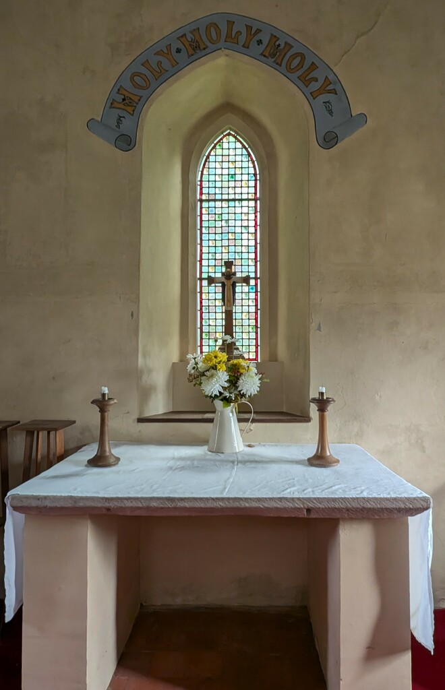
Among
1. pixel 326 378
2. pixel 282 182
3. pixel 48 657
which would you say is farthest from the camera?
pixel 282 182

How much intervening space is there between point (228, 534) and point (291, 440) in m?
0.78

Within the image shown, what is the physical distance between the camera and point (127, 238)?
125 inches

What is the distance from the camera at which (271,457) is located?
267 cm

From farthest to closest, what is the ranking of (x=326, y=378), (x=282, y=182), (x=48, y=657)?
(x=282, y=182) > (x=326, y=378) > (x=48, y=657)

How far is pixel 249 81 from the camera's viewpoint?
349 centimetres

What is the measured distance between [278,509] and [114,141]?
270 cm

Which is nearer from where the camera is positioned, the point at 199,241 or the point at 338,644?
the point at 338,644

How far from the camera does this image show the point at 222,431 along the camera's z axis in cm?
274

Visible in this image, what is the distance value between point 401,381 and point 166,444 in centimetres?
167

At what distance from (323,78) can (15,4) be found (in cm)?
228

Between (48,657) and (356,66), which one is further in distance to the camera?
(356,66)

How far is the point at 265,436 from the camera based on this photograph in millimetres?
3111

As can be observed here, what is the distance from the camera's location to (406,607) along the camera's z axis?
2.01 metres

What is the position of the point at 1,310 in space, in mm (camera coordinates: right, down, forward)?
(-1562, -240, 3182)

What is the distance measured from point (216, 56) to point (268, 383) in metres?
2.46

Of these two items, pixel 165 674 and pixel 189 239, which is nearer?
pixel 165 674

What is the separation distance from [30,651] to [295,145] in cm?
355

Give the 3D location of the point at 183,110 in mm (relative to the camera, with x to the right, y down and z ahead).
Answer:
(-318, -1896, 3641)

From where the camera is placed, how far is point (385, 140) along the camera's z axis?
3154mm

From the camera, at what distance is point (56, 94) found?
3.23 m

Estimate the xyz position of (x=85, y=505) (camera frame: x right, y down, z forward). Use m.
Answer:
(-0.61, 0.71, 1.99)

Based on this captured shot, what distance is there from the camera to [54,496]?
78.9 inches
